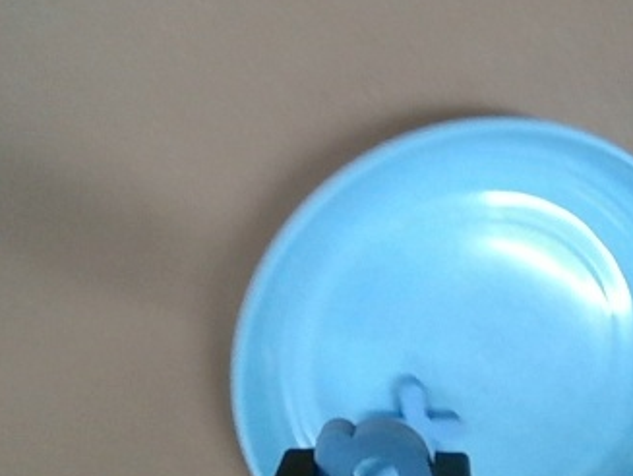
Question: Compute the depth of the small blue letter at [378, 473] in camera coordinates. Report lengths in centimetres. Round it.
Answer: 15 centimetres

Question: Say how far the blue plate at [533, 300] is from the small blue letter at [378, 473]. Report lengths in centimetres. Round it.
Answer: 17 centimetres

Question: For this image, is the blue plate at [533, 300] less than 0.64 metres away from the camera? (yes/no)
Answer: Yes

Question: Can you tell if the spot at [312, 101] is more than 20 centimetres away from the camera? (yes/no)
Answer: Yes

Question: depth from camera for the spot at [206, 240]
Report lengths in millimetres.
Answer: 295 millimetres

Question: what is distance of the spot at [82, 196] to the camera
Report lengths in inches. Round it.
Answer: 11 inches

